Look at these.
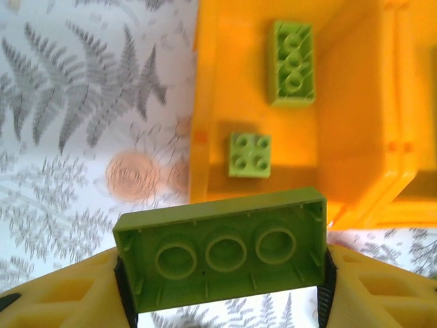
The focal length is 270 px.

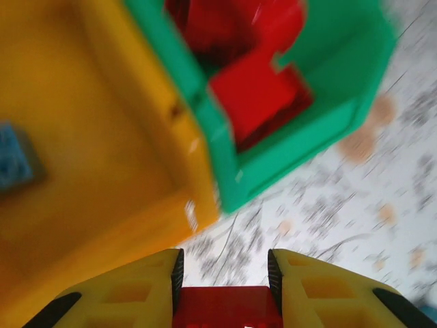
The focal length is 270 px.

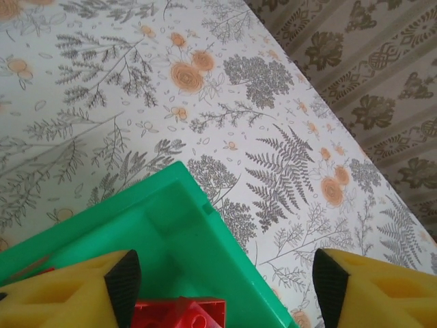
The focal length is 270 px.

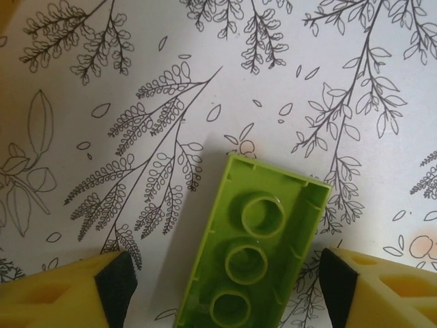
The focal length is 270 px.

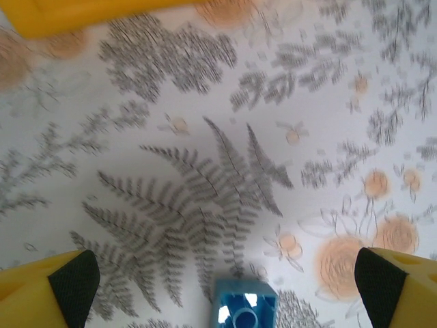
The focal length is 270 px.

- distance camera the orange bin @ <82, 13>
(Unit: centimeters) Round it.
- Its depth is about 13 cm.
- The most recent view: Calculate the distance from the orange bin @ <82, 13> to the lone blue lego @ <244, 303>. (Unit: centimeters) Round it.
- About 17 cm apart.
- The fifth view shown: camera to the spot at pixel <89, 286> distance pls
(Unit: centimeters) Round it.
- That's 9 cm.
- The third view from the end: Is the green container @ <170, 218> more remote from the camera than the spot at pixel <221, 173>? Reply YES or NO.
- NO
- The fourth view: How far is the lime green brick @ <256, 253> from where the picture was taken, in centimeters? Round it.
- Around 9 cm.
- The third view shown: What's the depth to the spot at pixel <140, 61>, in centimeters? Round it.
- That's 28 cm.
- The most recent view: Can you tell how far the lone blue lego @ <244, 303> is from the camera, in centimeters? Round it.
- 14 cm, roughly.
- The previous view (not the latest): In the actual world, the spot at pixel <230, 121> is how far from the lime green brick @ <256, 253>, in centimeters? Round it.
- Around 5 cm.
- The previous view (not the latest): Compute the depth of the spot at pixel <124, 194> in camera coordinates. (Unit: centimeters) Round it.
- Roughly 9 cm.
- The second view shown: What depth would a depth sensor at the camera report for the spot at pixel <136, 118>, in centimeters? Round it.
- Approximately 16 cm.
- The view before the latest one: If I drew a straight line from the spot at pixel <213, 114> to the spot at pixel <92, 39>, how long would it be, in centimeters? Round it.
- They're about 5 cm apart.
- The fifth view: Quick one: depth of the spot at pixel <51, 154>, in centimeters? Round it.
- That's 16 cm.
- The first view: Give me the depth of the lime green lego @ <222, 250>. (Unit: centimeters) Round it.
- It's 9 cm away.
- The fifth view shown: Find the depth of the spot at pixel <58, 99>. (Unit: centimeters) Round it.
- It's 16 cm away.
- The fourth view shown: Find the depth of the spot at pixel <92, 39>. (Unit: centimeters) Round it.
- The depth is 8 cm.
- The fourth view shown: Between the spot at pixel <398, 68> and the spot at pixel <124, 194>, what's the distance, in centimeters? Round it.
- Looks like 10 cm.
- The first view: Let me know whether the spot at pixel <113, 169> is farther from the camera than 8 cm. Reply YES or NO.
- YES
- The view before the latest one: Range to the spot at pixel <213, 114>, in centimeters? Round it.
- Depth: 9 cm.
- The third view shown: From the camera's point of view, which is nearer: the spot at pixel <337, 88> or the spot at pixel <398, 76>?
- The spot at pixel <398, 76> is the nearer one.
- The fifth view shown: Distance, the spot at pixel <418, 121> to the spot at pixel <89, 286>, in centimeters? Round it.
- Roughly 22 cm in a straight line.
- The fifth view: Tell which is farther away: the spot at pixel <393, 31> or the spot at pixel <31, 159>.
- Probably the spot at pixel <393, 31>.
